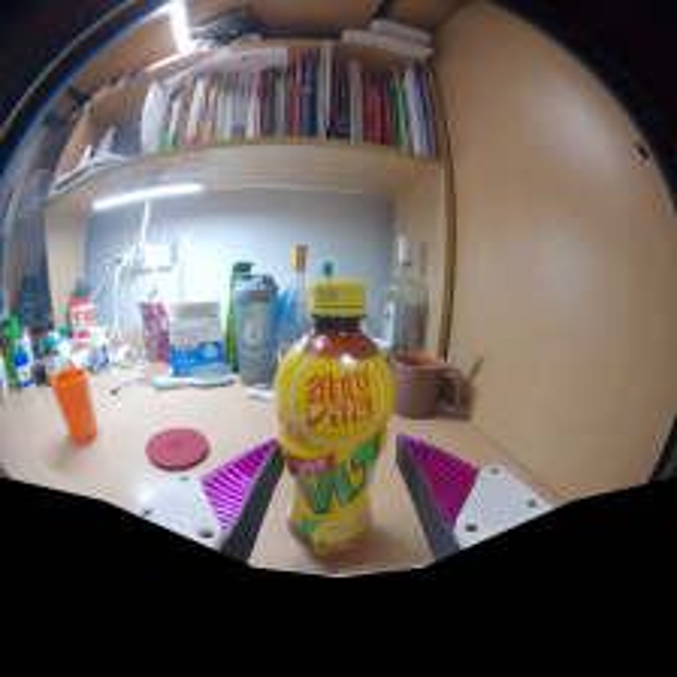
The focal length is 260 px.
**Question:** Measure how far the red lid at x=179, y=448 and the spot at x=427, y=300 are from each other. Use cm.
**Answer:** ~50.6 centimeters

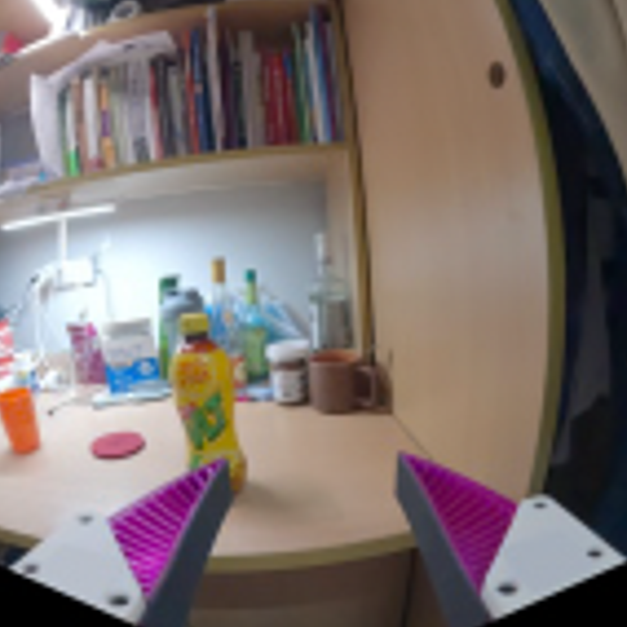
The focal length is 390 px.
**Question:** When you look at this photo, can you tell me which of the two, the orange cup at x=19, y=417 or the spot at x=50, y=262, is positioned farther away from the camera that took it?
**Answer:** Probably the spot at x=50, y=262.

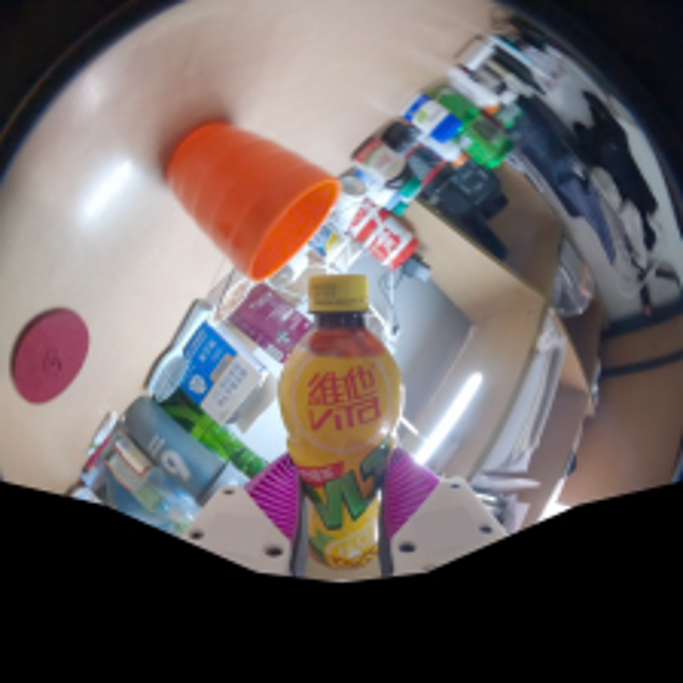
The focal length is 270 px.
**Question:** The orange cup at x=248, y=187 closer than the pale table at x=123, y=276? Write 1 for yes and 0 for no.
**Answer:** 1

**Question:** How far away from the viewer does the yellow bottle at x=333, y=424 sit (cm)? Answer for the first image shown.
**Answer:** Somewhere near 11.1 centimeters.

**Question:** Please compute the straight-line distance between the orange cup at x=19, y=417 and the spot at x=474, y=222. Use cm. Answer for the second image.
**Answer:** That's roughly 68.7 centimeters.

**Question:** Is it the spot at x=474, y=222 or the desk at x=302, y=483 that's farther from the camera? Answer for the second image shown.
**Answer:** The farther one is the desk at x=302, y=483.

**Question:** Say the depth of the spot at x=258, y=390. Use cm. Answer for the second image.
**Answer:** 76.4 centimeters from the camera.

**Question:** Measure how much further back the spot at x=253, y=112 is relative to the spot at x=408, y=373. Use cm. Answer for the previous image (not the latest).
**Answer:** Around 10.0 centimeters deeper.

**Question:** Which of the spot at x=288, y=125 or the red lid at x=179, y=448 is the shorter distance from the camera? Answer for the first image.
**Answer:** The red lid at x=179, y=448 is nearer the lens.

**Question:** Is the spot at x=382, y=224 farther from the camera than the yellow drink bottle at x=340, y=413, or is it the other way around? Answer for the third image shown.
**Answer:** The spot at x=382, y=224 is the more distant one.

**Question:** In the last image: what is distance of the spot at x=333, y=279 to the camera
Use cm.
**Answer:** It's 10.0 centimeters away.

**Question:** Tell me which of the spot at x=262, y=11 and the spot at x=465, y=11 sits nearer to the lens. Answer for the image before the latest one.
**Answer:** The spot at x=465, y=11, by the look of it.

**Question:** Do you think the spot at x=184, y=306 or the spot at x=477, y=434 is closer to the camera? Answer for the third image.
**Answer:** The spot at x=184, y=306 is the nearer one.

